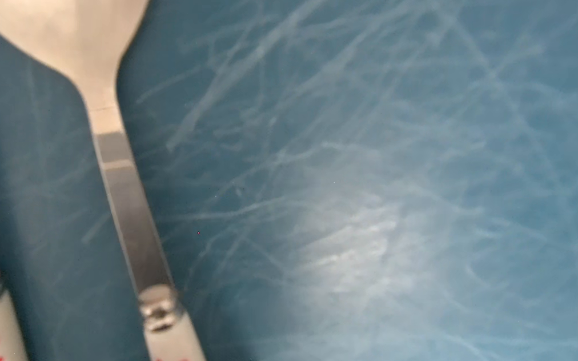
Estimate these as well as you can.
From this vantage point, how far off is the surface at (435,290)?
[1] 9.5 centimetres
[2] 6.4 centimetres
1
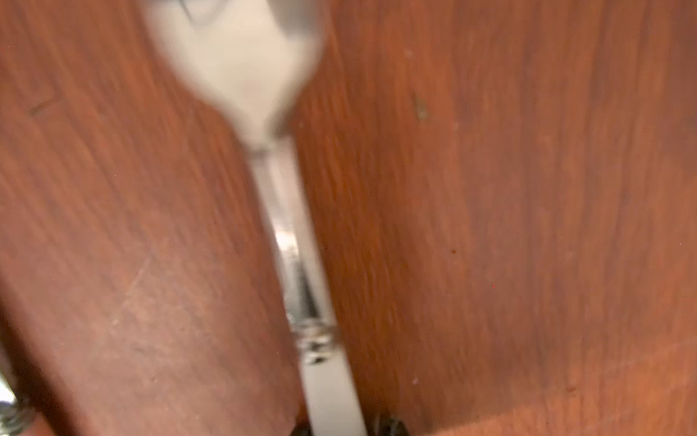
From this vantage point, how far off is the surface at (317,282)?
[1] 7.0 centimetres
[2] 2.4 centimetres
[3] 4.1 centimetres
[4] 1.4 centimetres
1
